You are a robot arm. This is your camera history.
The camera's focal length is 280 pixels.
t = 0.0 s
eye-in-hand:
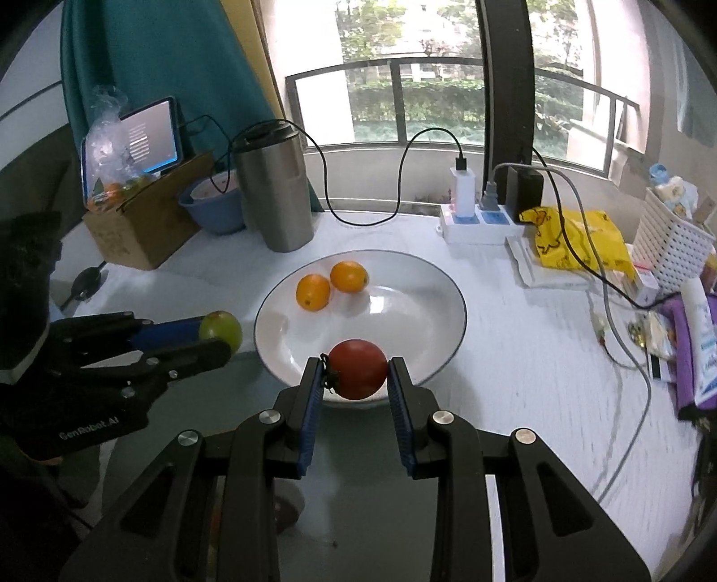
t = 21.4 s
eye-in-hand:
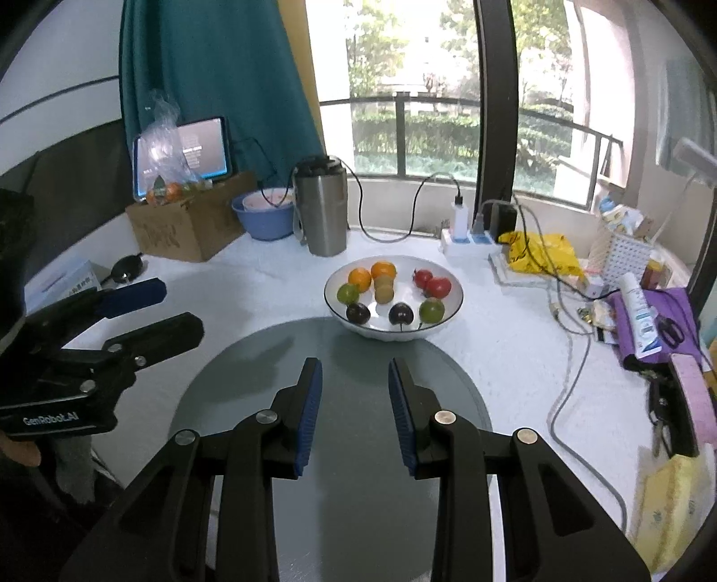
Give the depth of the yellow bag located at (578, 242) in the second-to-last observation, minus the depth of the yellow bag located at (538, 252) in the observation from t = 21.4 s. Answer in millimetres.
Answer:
-142 millimeters
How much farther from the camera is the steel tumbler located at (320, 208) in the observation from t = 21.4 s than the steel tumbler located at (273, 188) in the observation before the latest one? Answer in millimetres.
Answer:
133 millimeters
